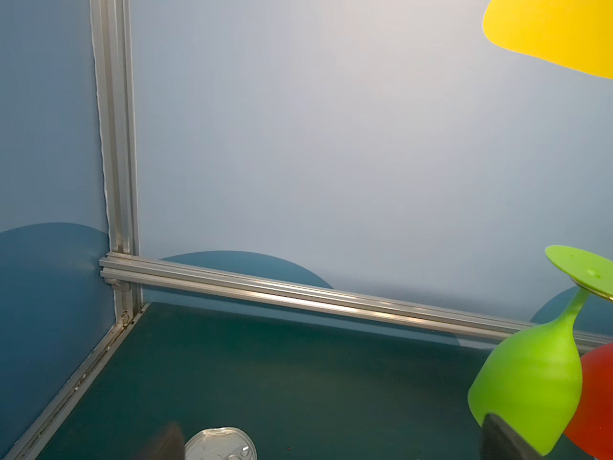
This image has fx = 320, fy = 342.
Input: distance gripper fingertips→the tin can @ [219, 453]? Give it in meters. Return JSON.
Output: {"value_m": 0.286}
